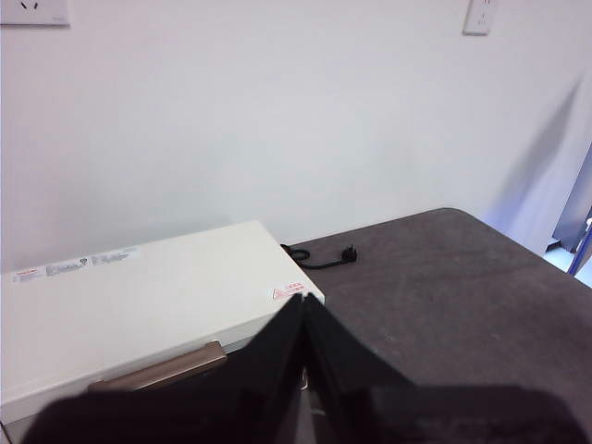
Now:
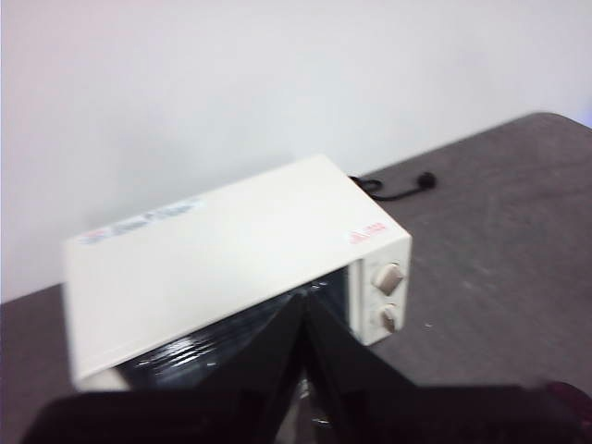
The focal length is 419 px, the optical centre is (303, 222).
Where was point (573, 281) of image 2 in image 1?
[463, 352]
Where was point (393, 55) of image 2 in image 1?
[326, 145]
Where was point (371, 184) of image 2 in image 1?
[299, 253]
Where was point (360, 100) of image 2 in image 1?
[295, 178]
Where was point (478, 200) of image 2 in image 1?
[391, 276]
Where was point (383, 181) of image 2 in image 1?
[310, 252]
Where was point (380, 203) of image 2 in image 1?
[305, 269]
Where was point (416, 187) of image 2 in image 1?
[339, 259]
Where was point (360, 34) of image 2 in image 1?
[299, 125]
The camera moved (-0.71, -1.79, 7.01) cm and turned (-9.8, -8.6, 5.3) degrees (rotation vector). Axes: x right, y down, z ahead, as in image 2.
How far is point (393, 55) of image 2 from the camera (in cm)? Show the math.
Match in image 1: (326, 145)
Lens distortion: small
Without the rotation = (326, 145) rotated by (9.8, 8.6, -5.3) degrees = (382, 60)
Shift in x = 382 - 393 = -11 px
Pixels from centre = 382 - 303 = 79 px
Depth = (focal length * move right - pixels from centre * move ahead) / shift = (419 * (-0.71) - 79 * 7.01) / (-11) = (-297.49 - 553.79) / (-11) = -851.28 / (-11) = 77.4 cm
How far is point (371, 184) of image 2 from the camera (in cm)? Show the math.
Match in image 1: (299, 253)
Lens distortion: small
Without the rotation = (299, 253) rotated by (9.8, 8.6, -5.3) degrees = (362, 178)
Shift in x = 362 - 371 = -9 px, too small to triangulate
Depth by eye: about 89.0 cm
